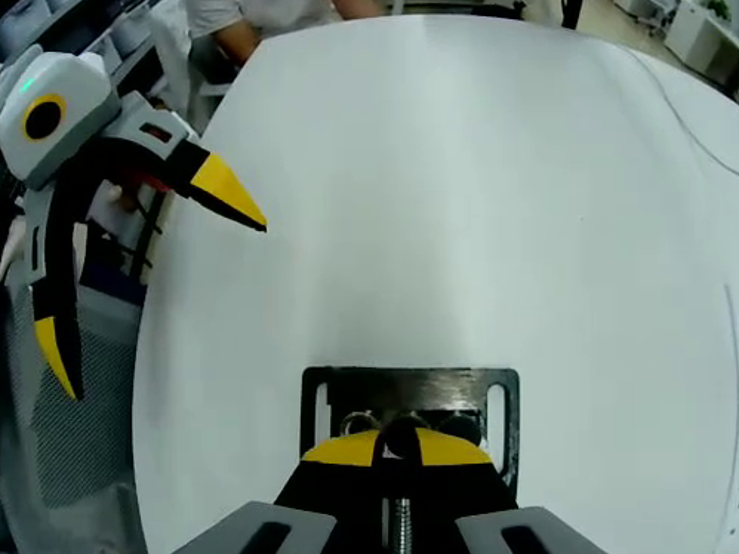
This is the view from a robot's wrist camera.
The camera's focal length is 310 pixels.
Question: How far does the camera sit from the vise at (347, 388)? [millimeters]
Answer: 148mm

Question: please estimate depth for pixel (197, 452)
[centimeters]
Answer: 19cm

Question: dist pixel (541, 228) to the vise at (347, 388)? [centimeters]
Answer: 18cm

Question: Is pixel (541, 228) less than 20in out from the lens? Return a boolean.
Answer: true

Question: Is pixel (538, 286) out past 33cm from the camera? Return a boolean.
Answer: false

